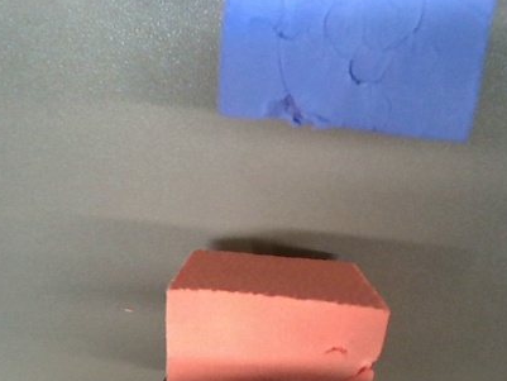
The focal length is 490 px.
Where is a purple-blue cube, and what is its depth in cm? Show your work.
Location: (362, 29)
Opposite edges: (221, 20), (488, 34)
Span in the image = sqrt((488 - 221)^2 + (34 - 20)^2) = 267 px
True span: about 6.2 cm
Distance from the camera = focal length * true span / span in the image = 490 * 6.2 / 267 = 11.4 cm
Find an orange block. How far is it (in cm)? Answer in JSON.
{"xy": [271, 346], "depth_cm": 12.9}
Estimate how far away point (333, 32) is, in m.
0.113
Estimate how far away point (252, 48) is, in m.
0.114
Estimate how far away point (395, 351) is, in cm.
20.9
